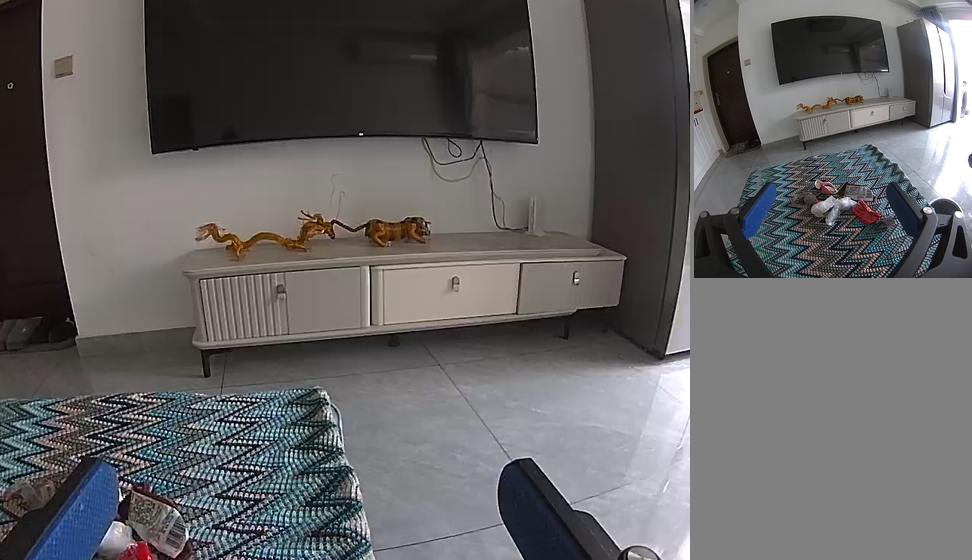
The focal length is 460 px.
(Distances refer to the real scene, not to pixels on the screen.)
> how far away is the spot at pixel (x=473, y=473) from the spot at pixel (x=245, y=364)
94.5 centimeters.
> Which is the more distant of the spot at pixel (x=245, y=364) and the spot at pixel (x=238, y=493)?
The spot at pixel (x=245, y=364).
> From the camera, how far is the spot at pixel (x=184, y=469)?
42.7 centimeters.
> how far is the spot at pixel (x=299, y=239) from the spot at pixel (x=134, y=257) in real life
67.9 centimeters.
> The spot at pixel (x=299, y=239) — depth?
168.9 centimeters.
> what is distance between the spot at pixel (x=426, y=459) and the spot at pixel (x=184, y=469)
85.4 centimeters.
> The spot at pixel (x=134, y=257) and the spot at pixel (x=473, y=473): which is further from the camera?
The spot at pixel (x=134, y=257).
> Along the viewing direction, how far away is the spot at pixel (x=426, y=459)?
113.4 centimeters.
